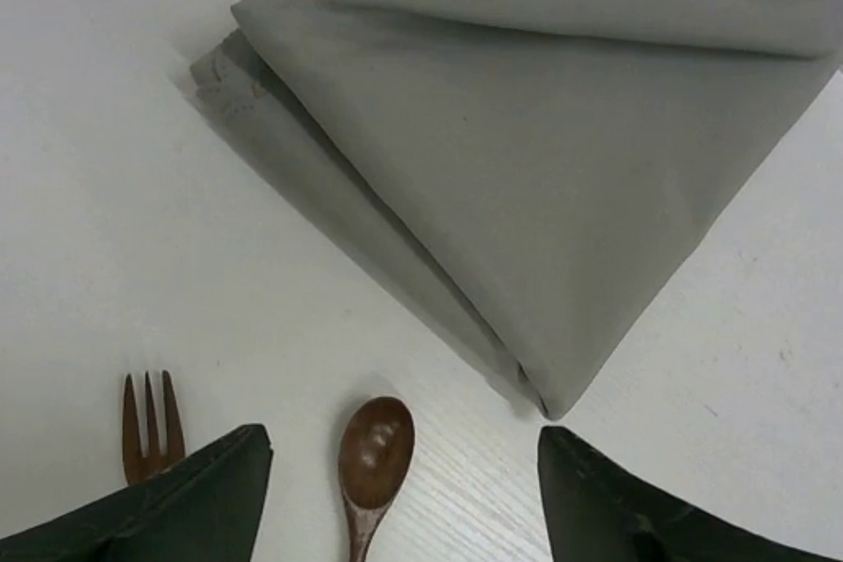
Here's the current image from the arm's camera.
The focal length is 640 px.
- With the brown wooden spoon @ (365, 486) as the goal, is the required motion of the folded grey placemat @ (564, 162) to the left or to the right in the image?
- Left.
- Is the wooden fork @ (151, 422) located left of the jaws in this frame? Yes or no?
- Yes.
- To bring the folded grey placemat @ (564, 162) over to the brown wooden spoon @ (365, 486), does the robot need to move it down or up in the image?
- Down.
